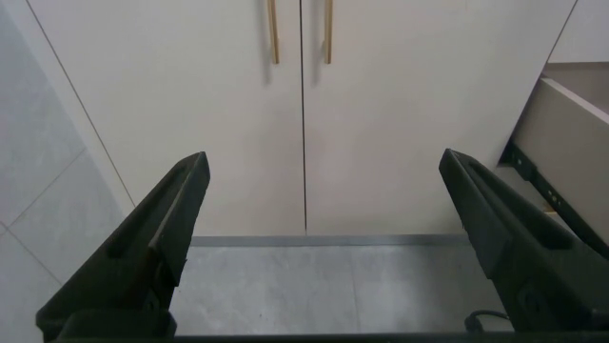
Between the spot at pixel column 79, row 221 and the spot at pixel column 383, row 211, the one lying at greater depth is the spot at pixel column 383, row 211.
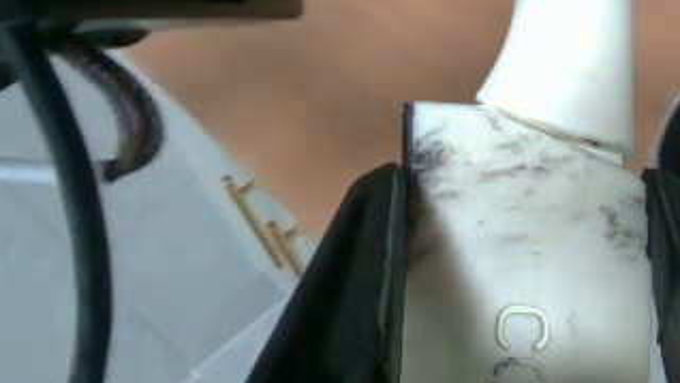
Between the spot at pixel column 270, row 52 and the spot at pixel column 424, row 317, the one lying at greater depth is the spot at pixel column 270, row 52.
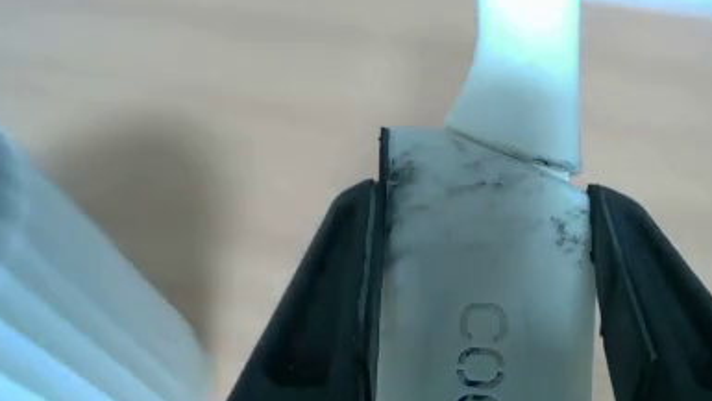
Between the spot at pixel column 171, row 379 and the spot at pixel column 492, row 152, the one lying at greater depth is the spot at pixel column 171, row 379.
